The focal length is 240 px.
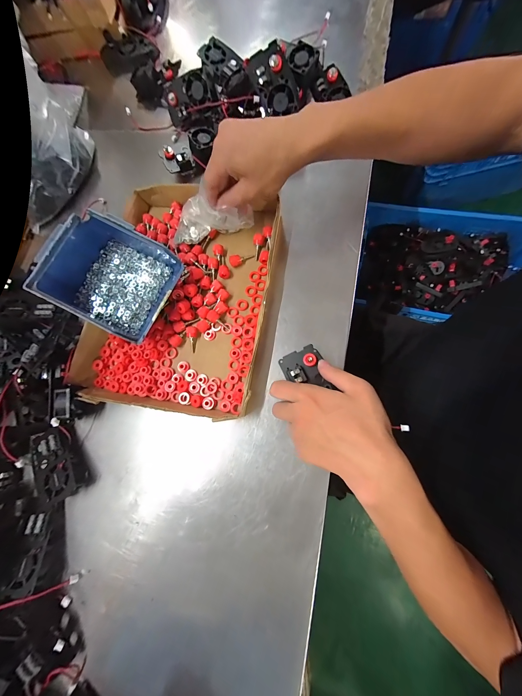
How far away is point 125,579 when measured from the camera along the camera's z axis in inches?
11.29

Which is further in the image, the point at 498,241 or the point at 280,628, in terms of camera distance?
the point at 498,241

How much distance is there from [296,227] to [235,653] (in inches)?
22.26

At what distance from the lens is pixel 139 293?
33.5 centimetres

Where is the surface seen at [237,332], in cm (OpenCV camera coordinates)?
(-3.2, -2.1, 32.6)

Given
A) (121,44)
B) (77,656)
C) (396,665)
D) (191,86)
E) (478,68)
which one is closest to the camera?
(478,68)

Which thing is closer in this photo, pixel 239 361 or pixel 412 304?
pixel 239 361

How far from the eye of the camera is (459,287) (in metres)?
0.801

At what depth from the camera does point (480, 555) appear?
0.769 ft

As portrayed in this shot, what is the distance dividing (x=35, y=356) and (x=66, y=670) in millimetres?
345

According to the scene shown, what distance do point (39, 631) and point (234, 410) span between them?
0.321 m

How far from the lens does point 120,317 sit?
32.7 centimetres

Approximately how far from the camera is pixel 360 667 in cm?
92.5

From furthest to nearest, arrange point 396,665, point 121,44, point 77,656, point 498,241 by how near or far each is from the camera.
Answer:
point 396,665 → point 498,241 → point 121,44 → point 77,656

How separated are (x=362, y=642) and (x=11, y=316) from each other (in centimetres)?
156.5

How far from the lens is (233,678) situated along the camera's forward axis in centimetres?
27.4

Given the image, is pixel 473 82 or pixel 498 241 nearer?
pixel 473 82

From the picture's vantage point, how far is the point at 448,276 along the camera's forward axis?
831 mm

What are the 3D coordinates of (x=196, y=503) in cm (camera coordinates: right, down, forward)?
(-8.1, 19.4, 30.1)

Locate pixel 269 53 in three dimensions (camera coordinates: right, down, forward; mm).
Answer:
(13, -414, 338)

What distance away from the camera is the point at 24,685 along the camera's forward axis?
0.246m

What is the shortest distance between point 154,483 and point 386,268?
956mm

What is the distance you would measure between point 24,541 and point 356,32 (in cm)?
92.9
